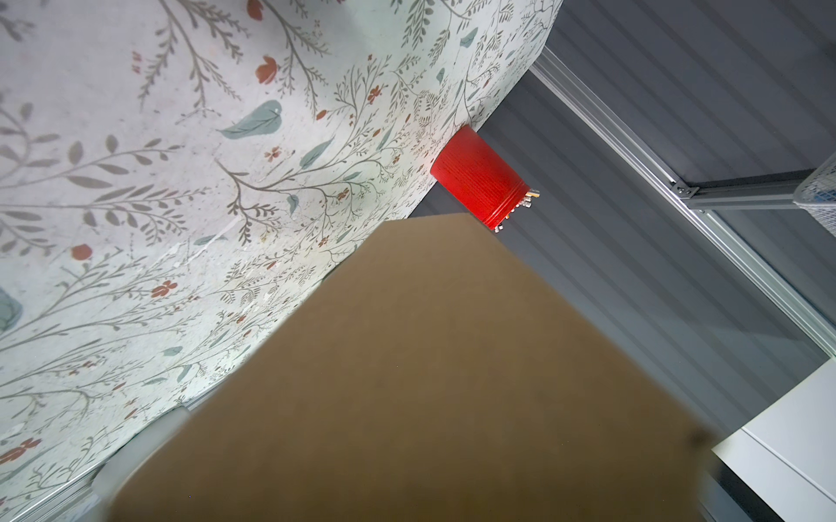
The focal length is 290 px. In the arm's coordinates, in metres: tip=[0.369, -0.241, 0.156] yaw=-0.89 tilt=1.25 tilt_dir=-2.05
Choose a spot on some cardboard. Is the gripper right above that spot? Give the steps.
Cardboard: pixel (480, 414)
Spot straight below the gripper: (95, 138)
Offset right in the picture ≈ 0.022 m
Offset up in the picture ≈ 0.027 m (measured in the arm's xy plane; from this camera angle, the point appears below the landing spot)
Picture right, in the arm's axes = (cos(yaw), sin(yaw)) = (cos(-0.89), sin(-0.89)) = (0.629, -0.777)
Picture up, in the arm's axes = (-sin(yaw), cos(yaw)) = (0.777, 0.629)
Move = offset right × picture right + offset up × picture up = 0.022 × (0.629, -0.777) + 0.027 × (0.777, 0.629) = (0.035, 0.000) m
Target = tip + move = (0.369, -0.241) + (0.035, 0.000) = (0.404, -0.241) m
Length of the move = √(0.035² + 0.000²) = 0.035 m
Lined up (within 0.02 m)? 0.035 ≥ 0.02, so no
